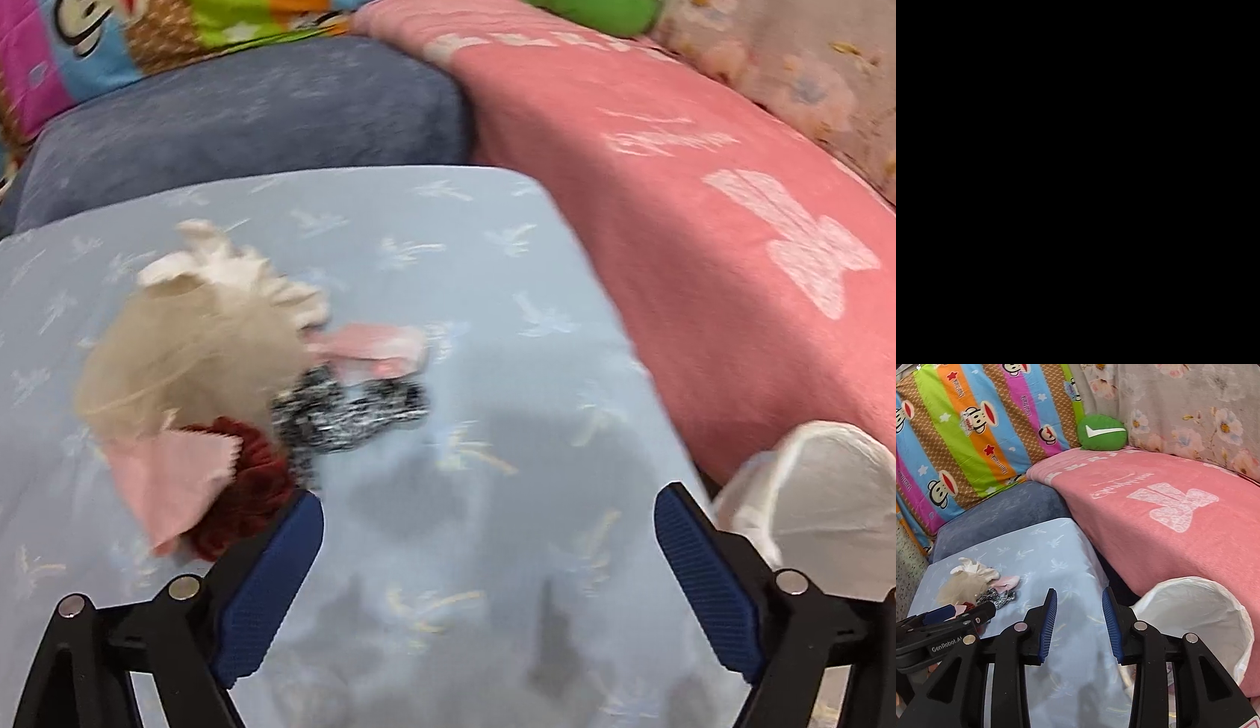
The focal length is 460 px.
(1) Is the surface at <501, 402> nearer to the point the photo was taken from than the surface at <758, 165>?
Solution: yes
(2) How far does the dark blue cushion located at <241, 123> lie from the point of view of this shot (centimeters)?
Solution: 50.8 centimetres
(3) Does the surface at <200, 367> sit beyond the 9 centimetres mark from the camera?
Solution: yes
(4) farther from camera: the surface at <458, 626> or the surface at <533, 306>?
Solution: the surface at <533, 306>
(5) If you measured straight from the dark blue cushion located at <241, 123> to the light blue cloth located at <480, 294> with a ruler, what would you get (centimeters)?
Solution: 44.1 centimetres
